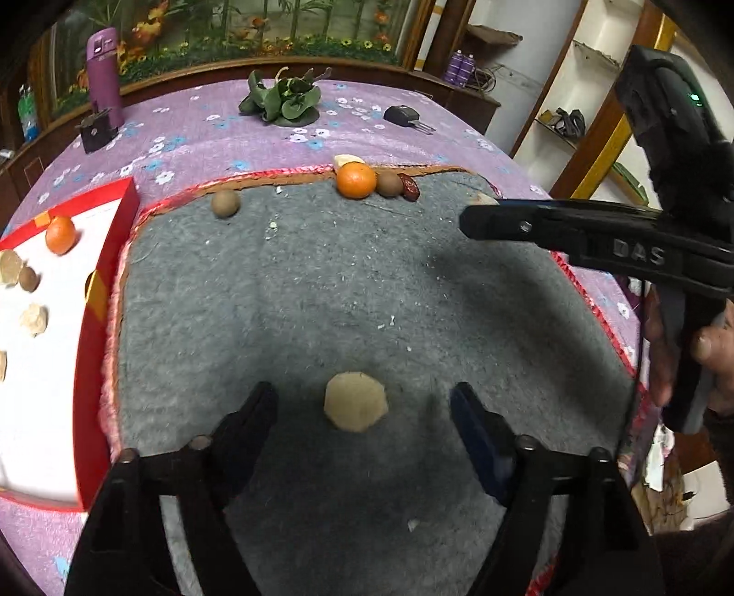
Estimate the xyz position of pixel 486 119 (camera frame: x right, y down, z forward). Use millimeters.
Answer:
(727, -1135, 1285)

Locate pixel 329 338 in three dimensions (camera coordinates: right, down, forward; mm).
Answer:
(-19, 16, 155)

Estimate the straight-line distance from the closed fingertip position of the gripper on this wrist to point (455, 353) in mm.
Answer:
68

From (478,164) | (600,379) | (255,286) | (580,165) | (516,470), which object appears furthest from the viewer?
(580,165)

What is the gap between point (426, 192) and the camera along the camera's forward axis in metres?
0.265

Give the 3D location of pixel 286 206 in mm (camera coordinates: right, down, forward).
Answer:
(-62, -82, 207)

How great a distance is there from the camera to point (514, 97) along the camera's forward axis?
3.636 ft

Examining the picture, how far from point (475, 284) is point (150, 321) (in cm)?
22.7

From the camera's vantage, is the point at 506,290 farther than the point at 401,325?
Yes

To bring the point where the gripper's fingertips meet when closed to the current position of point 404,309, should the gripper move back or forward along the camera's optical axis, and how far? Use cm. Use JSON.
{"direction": "forward", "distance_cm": 4.8}

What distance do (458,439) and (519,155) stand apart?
145.8 cm

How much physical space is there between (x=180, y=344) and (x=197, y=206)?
0.117 metres

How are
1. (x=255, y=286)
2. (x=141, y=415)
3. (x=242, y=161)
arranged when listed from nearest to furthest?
(x=141, y=415)
(x=255, y=286)
(x=242, y=161)

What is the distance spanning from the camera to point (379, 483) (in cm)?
11.7

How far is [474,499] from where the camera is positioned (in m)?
0.118

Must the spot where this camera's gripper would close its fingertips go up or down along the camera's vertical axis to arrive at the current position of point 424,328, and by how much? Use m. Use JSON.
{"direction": "up", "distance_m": 0.023}

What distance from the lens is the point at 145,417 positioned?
10.4 cm

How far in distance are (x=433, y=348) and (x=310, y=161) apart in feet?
0.732

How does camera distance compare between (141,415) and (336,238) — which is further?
(336,238)

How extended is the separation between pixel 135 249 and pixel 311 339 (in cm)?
14.9

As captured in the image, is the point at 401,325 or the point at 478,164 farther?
the point at 478,164

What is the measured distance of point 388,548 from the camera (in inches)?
3.87

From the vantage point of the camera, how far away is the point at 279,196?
21.1 centimetres

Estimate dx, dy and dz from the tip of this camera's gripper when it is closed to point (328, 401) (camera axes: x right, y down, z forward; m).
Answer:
(-0.017, 0.009, -0.002)

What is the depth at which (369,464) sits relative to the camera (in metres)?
0.122

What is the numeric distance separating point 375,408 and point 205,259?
140 mm

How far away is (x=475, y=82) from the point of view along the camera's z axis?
1.096 meters
